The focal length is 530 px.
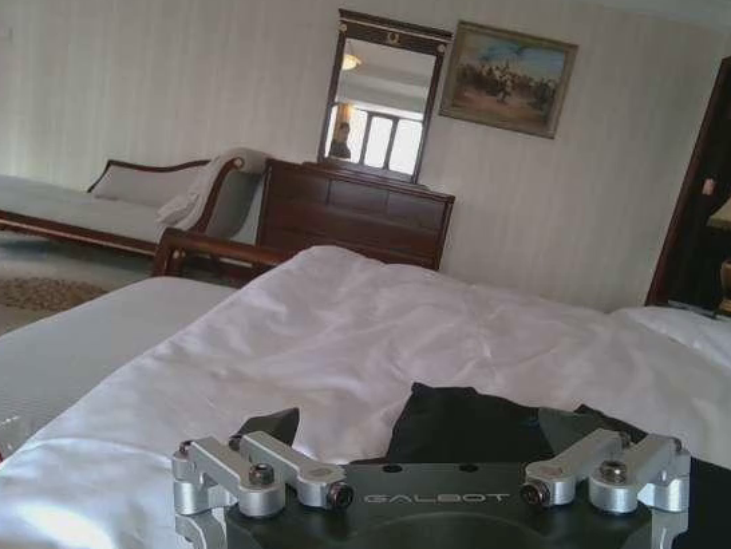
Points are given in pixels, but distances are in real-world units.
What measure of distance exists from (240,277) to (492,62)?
2.239 meters

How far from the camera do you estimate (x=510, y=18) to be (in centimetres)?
341.3

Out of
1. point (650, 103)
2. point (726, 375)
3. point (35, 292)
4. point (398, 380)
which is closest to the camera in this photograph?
point (398, 380)

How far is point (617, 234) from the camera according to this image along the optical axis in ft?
11.777

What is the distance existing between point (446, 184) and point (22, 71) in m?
2.930

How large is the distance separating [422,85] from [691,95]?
1.785 metres

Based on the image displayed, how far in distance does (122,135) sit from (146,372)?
3.606 metres

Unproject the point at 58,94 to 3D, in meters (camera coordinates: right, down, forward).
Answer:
(-2.058, -1.205, 3.675)

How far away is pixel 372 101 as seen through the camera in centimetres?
352.7

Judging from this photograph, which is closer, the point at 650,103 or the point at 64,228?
the point at 64,228

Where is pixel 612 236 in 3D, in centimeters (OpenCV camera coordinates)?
(171.9, -26.5, 359.4)

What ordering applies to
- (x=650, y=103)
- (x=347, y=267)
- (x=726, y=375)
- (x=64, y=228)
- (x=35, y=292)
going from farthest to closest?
1. (x=650, y=103)
2. (x=64, y=228)
3. (x=35, y=292)
4. (x=347, y=267)
5. (x=726, y=375)

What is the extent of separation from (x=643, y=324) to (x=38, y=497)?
5.523ft

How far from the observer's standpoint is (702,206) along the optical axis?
11.021 ft

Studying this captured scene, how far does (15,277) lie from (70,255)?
616 mm

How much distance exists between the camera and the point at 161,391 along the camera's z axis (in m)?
0.508

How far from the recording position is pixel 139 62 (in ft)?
11.833

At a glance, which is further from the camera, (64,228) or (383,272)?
(64,228)

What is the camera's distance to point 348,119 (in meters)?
3.556

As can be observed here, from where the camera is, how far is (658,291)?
349.1 centimetres

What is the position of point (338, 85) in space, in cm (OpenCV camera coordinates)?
(-17.6, -123.9, 352.0)

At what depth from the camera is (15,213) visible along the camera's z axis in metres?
3.076
